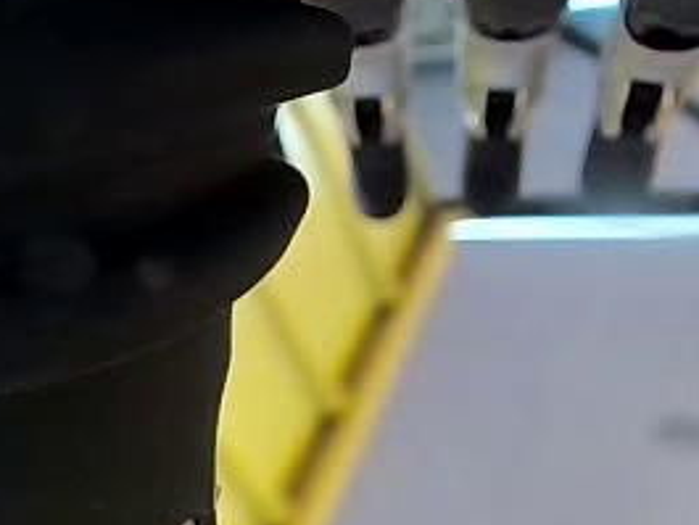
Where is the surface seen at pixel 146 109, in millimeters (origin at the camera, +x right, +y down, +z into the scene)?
(-14, -10, 55)

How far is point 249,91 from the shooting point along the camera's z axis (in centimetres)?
6.2

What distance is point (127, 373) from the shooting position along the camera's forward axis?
6.3cm

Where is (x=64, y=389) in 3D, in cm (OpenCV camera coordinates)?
(-2.1, 1.0, 6.1)

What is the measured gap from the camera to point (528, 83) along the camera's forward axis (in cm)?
14.7

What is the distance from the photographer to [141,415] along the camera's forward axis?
65 mm

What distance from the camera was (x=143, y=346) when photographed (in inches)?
2.37

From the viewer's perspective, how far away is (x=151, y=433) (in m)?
0.067

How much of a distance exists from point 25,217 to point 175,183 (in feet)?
0.035

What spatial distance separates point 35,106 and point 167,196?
12 mm

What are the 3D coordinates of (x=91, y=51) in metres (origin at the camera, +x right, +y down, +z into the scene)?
(-0.017, -0.014, 0.053)

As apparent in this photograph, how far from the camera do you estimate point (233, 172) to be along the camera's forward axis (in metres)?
0.065

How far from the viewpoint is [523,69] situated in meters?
0.142

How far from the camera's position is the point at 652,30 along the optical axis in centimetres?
11.6
